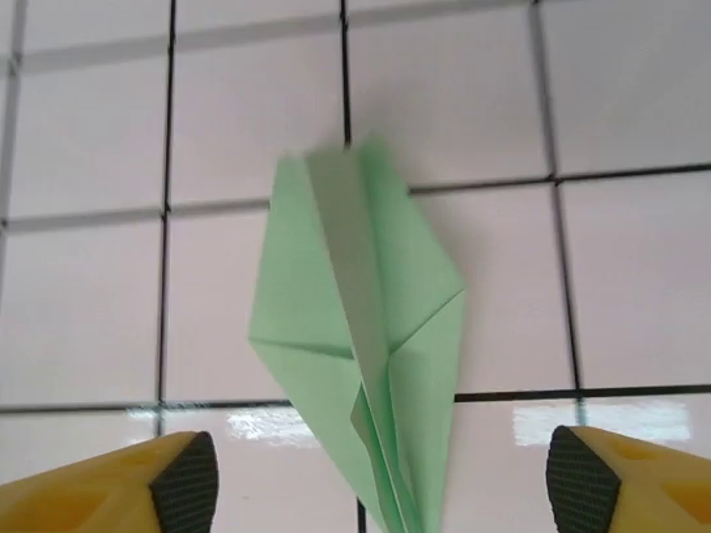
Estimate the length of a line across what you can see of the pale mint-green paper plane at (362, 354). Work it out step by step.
Physical size ≈ 10.1 cm
Edge pixels: (249, 341), (457, 365)
Size in the image = √((457 − 249)² + (365 − 341)²) = 209 px
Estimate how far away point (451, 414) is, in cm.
23.5
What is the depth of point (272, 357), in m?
0.252
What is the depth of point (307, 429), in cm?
24.3
